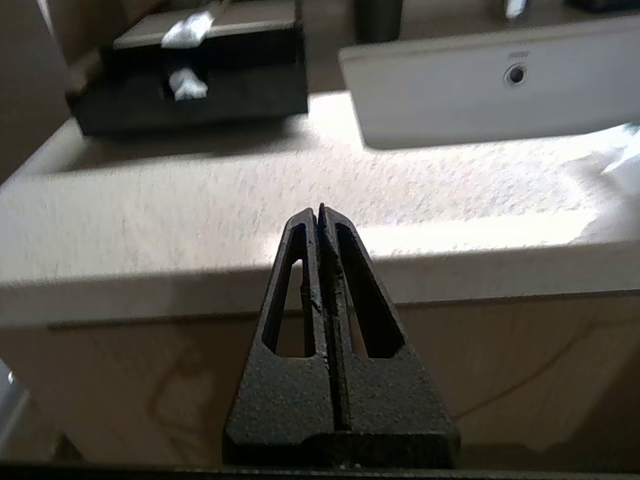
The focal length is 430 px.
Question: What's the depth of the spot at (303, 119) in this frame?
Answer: ~41cm

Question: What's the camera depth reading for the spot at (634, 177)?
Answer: ~27cm

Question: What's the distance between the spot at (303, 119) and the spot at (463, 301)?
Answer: ~22cm

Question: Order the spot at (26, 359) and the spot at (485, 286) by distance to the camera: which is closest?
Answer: the spot at (485, 286)

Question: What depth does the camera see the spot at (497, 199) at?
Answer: ~29cm

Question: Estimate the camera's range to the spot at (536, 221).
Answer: ~27cm

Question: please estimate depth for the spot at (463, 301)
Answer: ~29cm

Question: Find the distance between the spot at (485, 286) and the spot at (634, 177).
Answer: ~10cm

